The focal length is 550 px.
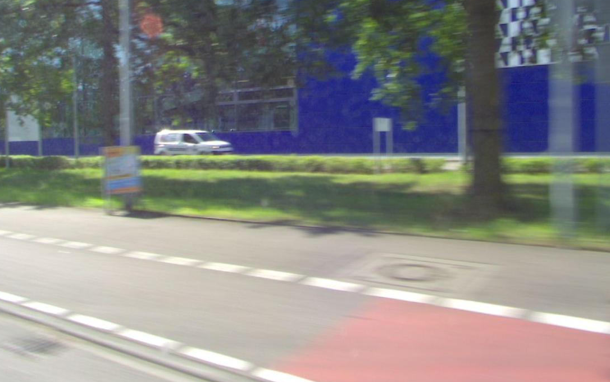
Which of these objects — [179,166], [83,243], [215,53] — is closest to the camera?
[83,243]

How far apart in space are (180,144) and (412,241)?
23.3 metres

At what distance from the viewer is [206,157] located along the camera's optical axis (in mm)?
24084

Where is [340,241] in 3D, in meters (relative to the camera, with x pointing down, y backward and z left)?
(0.65, -7.58, -0.46)

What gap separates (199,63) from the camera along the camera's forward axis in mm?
18229

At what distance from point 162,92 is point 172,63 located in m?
1.21

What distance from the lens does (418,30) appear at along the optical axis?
15.7 metres

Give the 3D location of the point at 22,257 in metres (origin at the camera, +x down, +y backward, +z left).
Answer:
(0.87, -7.16, 3.81)

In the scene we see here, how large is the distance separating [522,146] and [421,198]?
19.9 meters

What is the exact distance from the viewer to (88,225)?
30.6ft

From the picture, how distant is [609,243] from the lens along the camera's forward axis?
688 centimetres

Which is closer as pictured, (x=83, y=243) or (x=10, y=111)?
(x=83, y=243)

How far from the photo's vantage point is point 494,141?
30.8ft

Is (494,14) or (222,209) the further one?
(222,209)

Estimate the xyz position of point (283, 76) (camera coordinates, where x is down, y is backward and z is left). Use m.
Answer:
(-3.26, -16.23, 0.63)

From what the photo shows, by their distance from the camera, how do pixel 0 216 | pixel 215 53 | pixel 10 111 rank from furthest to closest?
pixel 10 111 → pixel 215 53 → pixel 0 216

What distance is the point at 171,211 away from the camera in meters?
10.5

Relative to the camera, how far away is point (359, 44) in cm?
1566

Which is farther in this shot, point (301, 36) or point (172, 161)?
point (172, 161)

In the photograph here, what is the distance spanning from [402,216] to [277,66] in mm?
7528

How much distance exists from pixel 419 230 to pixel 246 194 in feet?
24.8

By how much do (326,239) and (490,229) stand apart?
102 inches

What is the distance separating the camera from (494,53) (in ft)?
30.4
